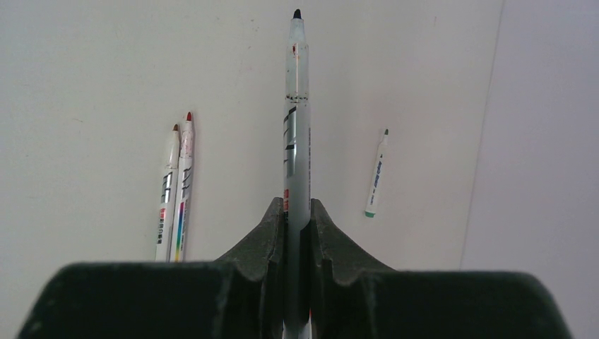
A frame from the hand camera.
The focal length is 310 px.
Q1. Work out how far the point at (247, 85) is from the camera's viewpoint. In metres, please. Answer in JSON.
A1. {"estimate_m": 0.264}

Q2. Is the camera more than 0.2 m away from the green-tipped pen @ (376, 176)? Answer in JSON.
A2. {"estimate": true}

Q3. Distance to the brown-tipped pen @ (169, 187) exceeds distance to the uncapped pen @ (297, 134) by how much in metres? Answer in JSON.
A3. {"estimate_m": 0.131}

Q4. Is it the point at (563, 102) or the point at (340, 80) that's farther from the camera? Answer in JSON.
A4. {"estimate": "point at (563, 102)"}

